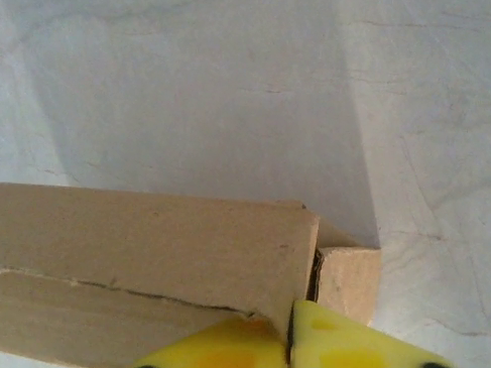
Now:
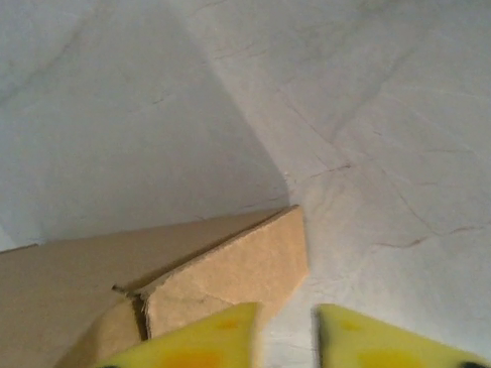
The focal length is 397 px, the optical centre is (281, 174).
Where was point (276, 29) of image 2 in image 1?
[427, 78]
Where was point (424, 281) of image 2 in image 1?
out of view
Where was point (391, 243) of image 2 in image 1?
[447, 324]
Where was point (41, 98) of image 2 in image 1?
[153, 34]
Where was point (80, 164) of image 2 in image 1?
[167, 116]
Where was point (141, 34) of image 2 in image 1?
[284, 19]
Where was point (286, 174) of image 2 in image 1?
[374, 218]
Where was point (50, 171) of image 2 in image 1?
[134, 109]
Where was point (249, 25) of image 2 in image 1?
[400, 61]
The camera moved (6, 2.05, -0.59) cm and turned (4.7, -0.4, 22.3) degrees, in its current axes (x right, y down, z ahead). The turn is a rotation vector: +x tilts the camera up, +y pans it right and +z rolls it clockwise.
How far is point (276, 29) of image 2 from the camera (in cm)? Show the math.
In image 1: (427, 78)
Lens distortion: small
Corrected for the turn = (427, 78) rotated by (-4.7, 0.4, -22.3) degrees = (387, 63)
Shift in x = 387 - 276 = 111 px
Pixels from centre = 387 - 281 = 106 px
Depth = (focal length * move right - pixels from centre * move ahead) / shift = (397 * 6 - 106 * (-0.59)) / 111 = (2382 - (-62.54)) / 111 = 2444.54 / 111 = 22.0 cm
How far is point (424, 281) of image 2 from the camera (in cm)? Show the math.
In image 1: out of view, so can't triangulate
Estimated depth: about 21.0 cm
